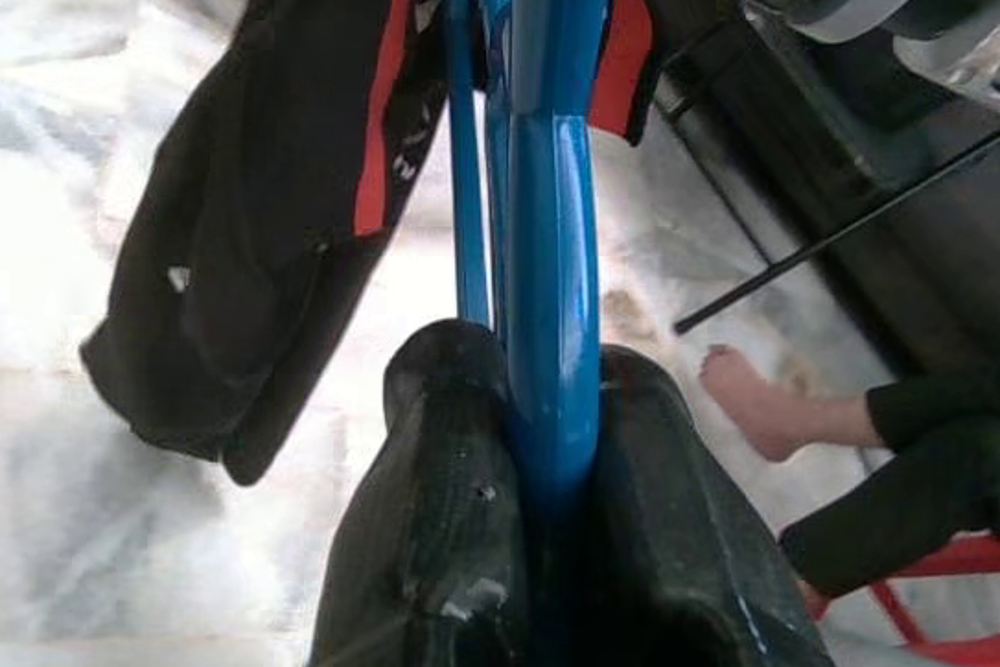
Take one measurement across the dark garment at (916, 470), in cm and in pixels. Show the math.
Real span ≈ 19.5 cm
Endpoints: (895, 385), (936, 549)
Span in pixels = √((936 - 895)² + (549 - 385)²) = 169 px
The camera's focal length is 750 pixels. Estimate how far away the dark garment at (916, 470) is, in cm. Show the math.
Depth = focal length × real span / span in pixels = 750 × 19.5 / 169 = 86.5 cm
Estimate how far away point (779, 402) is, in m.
1.07
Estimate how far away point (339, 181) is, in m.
0.27
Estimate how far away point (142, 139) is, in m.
0.93
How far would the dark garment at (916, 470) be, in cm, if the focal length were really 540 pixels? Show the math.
Depth = focal length × real span / span in pixels = 540 × 19.5 / 169 = 62.3 cm
